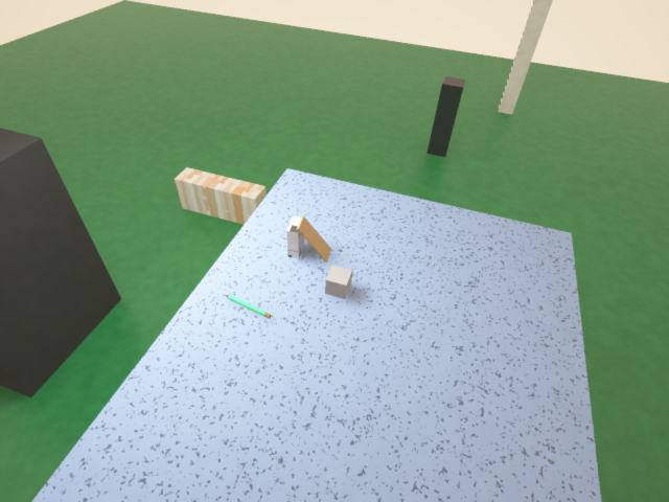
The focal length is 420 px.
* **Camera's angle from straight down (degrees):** 46°
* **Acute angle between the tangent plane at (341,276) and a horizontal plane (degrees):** 0°
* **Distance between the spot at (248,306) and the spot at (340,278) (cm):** 23.9 cm
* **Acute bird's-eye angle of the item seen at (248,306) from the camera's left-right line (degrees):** 28°
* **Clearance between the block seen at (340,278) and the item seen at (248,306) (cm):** 15.1 cm
